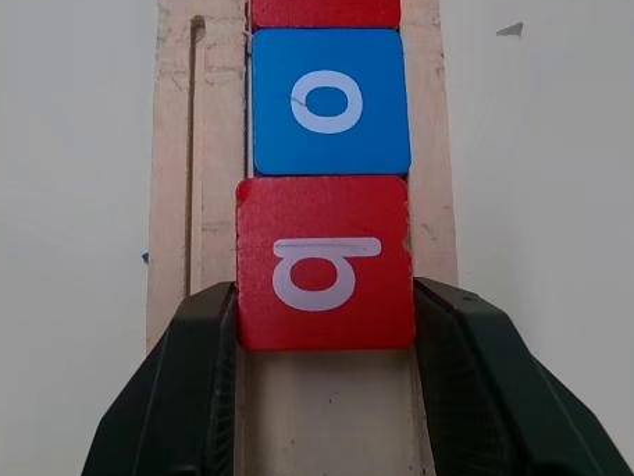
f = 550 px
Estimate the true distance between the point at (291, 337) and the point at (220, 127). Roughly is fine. My estimate is 5 cm.
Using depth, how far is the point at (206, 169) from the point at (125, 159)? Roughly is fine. 2 cm or so.
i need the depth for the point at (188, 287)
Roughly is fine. The depth is 11 cm.
